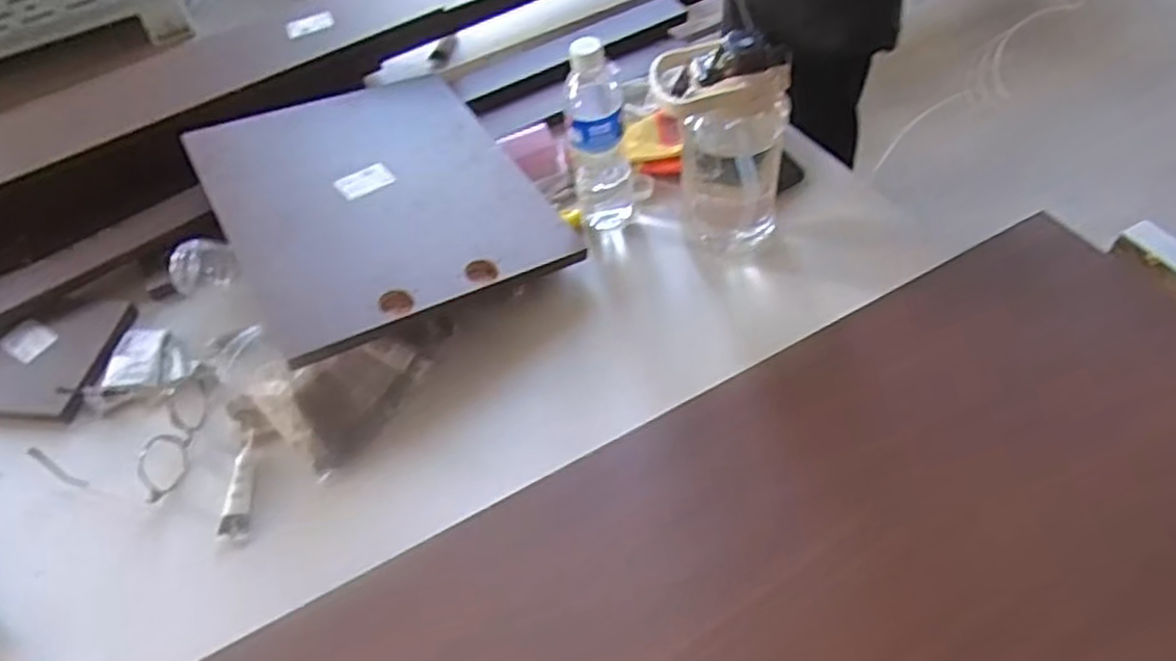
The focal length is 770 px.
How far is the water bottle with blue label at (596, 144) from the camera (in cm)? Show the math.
Edges: (583, 37), (608, 230)
Real size ≈ 21.7 cm
Size in pixels = √((608 - 583)² + (230 - 37)²) = 195 px
Depth = focal length · real size / size in pixels = 770 · 21.7 / 195 = 85.7 cm
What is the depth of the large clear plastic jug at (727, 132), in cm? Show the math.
Edges: (701, 42), (754, 249)
Real size ≈ 22.5 cm
Size in pixels = √((754 - 701)² + (249 - 42)²) = 214 px
Depth = focal length · real size / size in pixels = 770 · 22.5 / 214 = 81.0 cm
